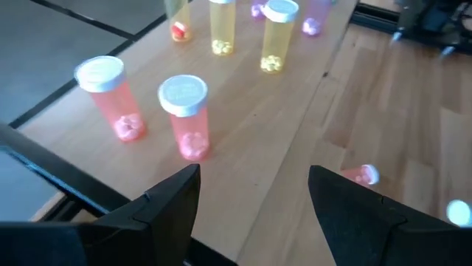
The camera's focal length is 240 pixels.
If a depth image from this camera shows near things brighter, would the yellow bottle located at (218, 45) appear darker than the pink medicine bottle located at (182, 92)?

yes

If you ran a tape measure from the lens to each object, which of the yellow bottle located at (218, 45) or the pink medicine bottle located at (182, 92) would give the larger reading?

the yellow bottle

